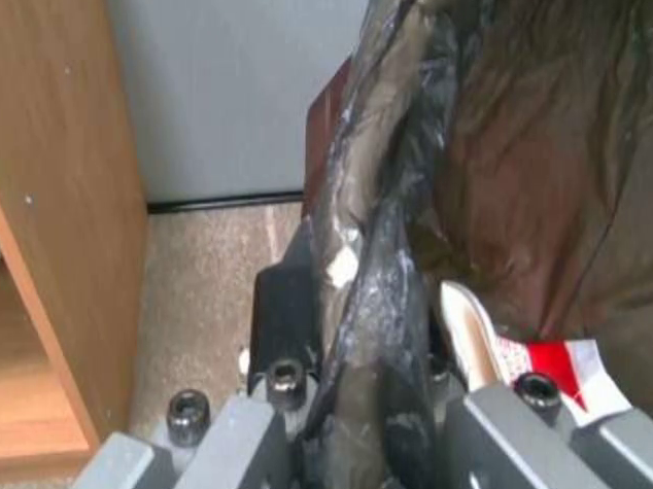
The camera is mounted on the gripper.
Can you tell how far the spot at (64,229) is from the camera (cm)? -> 41 centimeters.
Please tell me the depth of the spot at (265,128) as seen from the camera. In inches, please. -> 27 inches.
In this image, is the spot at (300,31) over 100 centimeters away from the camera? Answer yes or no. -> No.
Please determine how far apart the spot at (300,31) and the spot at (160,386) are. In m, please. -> 0.36 meters.
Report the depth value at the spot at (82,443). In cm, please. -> 50 centimeters.
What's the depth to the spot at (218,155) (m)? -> 0.70 meters.
